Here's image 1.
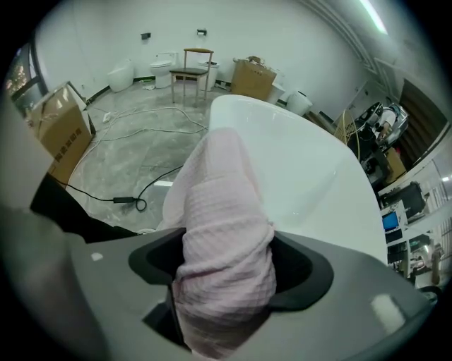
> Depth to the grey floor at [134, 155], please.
Close to 65.4 cm.
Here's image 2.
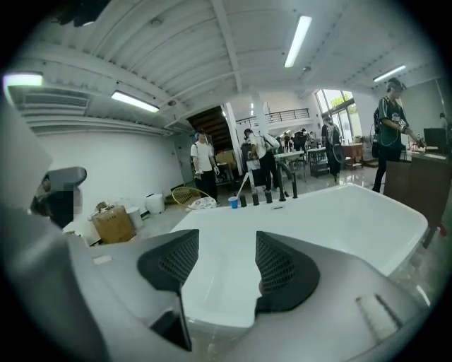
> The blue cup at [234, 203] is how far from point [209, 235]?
Best guess: 36.6 cm.
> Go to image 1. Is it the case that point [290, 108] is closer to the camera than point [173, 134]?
nope
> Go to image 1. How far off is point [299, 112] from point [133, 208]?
~309.3 cm
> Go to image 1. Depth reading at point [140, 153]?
About 67.8 cm from the camera.
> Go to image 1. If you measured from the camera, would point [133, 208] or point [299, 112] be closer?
The nearer one is point [133, 208].
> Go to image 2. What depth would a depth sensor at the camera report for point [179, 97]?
Close to 222.5 cm.
